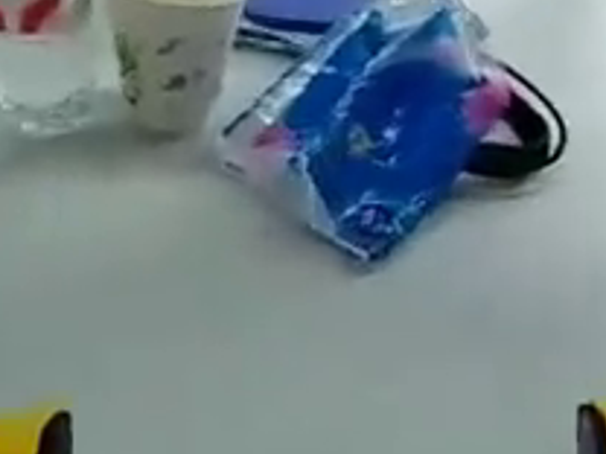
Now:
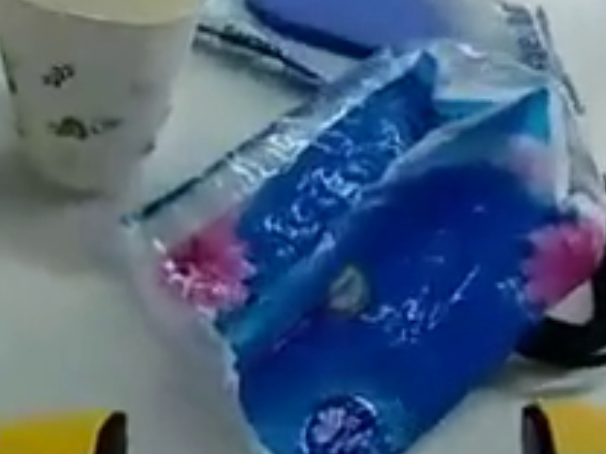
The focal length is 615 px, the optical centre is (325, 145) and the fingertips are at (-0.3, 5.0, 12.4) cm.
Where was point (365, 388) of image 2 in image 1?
[382, 197]
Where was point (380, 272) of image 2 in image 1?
[375, 127]
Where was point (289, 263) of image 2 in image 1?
[322, 132]
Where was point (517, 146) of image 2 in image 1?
[438, 45]
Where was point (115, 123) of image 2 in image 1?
[202, 73]
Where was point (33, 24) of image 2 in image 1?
[152, 17]
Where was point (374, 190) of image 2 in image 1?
[360, 79]
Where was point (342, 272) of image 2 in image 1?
[353, 128]
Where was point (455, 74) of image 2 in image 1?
[393, 16]
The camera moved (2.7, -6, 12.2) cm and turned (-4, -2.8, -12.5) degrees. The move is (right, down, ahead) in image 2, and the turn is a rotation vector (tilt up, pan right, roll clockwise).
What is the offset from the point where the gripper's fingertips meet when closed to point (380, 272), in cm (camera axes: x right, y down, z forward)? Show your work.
Match in image 1: (375, 127)
Lens distortion: small
Without the rotation = (375, 127) rotated by (4, 2.8, 12.5) degrees = (413, 99)
Disparity in y = 99 - 272 = -173 px
Pixels from centre = 99 - 145 = -46 px
Depth = (focal length * move down - pixels from centre * move ahead) / disparity = (615 * (-6) - (-46) * 12.2) / (-173) = (-3690 - (-561.2)) / (-173) = -3128.8 / (-173) = 18.1 cm
Right of the camera = (x - centre x) * depth / focal length = (380 - 325) * 18.1 / 615 = 1.6 cm
Down from the camera = (y - centre y) * depth / focal length = (272 - 145) * 18.1 / 615 = 3.7 cm
From the fingertips = (right, down, depth) - fingertips = (1.6, 3.7, 18.1) - (-0.3, 5.0, 12.4) = (1.9, -1.3, 5.7) cm
If I closed now, would that point be between the fingertips? no
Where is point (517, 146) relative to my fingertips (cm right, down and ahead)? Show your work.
Match in image 1: (438, 45)
Lens distortion: small
Without the rotation = (438, 45) rotated by (4, 2.8, 12.5) degrees = (495, 30)
Disparity in y = 30 - 146 = -116 px
Pixels from centre = 30 - 145 = -115 px
Depth = (focal length * move down - pixels from centre * move ahead) / disparity = (615 * (-6) - (-115) * 12.2) / (-116) = (-3690 - (-1403)) / (-116) = -2287 / (-116) = 19.7 cm
Right of the camera ~ 6.4 cm
Down from the camera ~ 0.0 cm
From the fingertips = (right, down, depth) - fingertips = (6.4, 0.0, 19.7) - (-0.3, 5.0, 12.4) = (6.7, -5.0, 7.3) cm
If I closed now, would that point be between the fingertips? no
